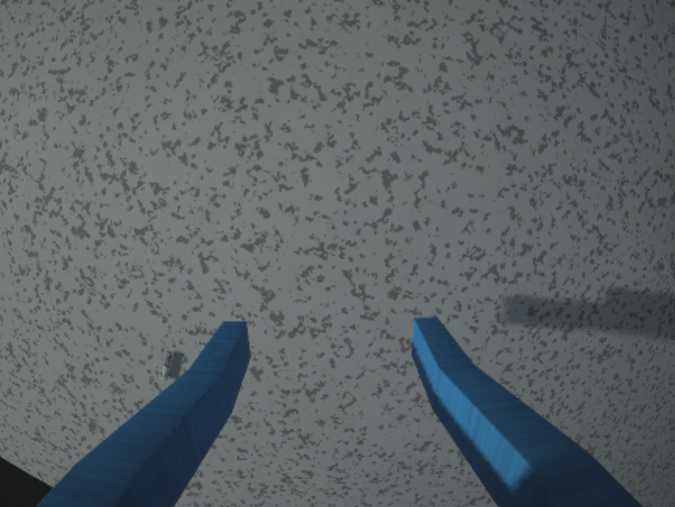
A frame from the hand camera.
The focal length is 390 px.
1. Roughly how far is the bolt at pixel <166, 367> from point <644, 306> in the actual scene (cm)? Use a full sentence.
The vector from the bolt at pixel <166, 367> to point <644, 306> has a length of 27.0 centimetres.
2. Estimate the distance between the camera and the bolt at pixel <166, 367>. In cm, please. Use a full sentence.
The photo places the bolt at pixel <166, 367> at a depth of 17.9 centimetres.
3. How far from point <53, 80> is point <162, 202> (cm)? Use a full sentence.
The real-world distance between point <162, 202> and point <53, 80> is approximately 8.5 centimetres.
4. Could you work out the distance between point <83, 376> and point <317, 373> (cm)? Use a full sentence.
The vector from point <83, 376> to point <317, 373> has a length of 13.5 centimetres.
5. Give me the range from the camera to point <162, 202>. In cm, please. Tell me briefly.
The camera sees point <162, 202> at a depth of 16.0 centimetres.
6. Tell me the distance between the camera and point <53, 80>. In cm, please. Use a full sentence.
From the viewpoint of this photo, point <53, 80> is 14.0 centimetres away.
7. Does point <644, 306> sit beyond the 28 centimetres mark from the camera? True or false?
false
